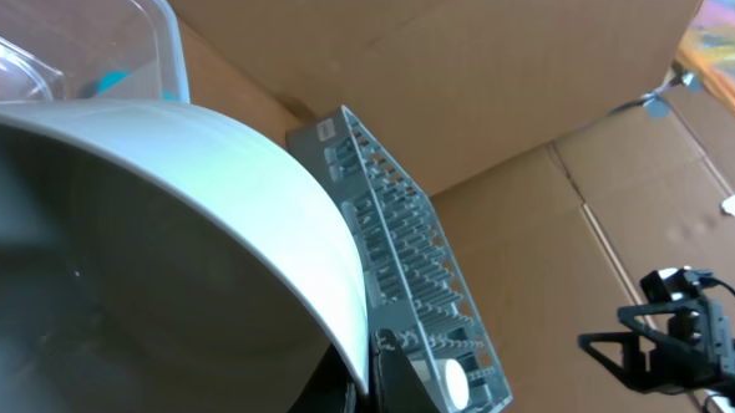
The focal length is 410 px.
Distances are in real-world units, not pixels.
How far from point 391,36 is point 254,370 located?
58.5 cm

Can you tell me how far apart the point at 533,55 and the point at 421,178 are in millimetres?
414

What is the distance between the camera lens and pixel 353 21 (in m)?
0.573

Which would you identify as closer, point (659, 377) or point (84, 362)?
point (84, 362)

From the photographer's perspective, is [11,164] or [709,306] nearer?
[11,164]

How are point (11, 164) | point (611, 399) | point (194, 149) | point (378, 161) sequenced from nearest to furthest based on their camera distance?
point (194, 149)
point (11, 164)
point (378, 161)
point (611, 399)

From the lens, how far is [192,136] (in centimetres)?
7.9

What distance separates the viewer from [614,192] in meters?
1.059

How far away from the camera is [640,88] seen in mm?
1005

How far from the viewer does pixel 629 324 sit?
39.7 centimetres

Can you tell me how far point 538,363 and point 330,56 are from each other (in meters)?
0.880

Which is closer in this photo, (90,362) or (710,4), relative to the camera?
(90,362)

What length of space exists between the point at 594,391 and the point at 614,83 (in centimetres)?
72.5

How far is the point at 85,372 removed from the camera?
12.0cm

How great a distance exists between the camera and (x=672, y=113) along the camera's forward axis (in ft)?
3.474

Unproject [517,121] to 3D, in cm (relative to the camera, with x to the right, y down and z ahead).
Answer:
(36.0, -20.5, 97.0)

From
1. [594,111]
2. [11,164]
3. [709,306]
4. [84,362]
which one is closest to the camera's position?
[11,164]

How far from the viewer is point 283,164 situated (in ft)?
0.302

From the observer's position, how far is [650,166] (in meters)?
1.045

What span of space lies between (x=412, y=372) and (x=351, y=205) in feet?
1.612

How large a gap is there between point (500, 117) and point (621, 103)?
1.255 ft

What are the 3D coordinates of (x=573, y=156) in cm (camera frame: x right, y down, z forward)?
(57.5, -14.1, 112.6)

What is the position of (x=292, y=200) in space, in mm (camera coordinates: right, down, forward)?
(-15, -1, 82)
